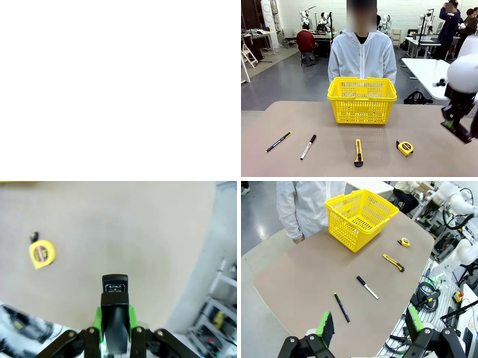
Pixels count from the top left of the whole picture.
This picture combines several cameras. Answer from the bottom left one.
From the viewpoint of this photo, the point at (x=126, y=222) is 268 mm away.
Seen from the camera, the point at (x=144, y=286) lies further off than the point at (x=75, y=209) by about 58 mm.
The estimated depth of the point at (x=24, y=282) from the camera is 314 mm.
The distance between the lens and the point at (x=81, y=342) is 91 mm.
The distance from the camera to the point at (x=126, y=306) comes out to 118 mm.
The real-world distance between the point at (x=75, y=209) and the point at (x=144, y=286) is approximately 235 mm.
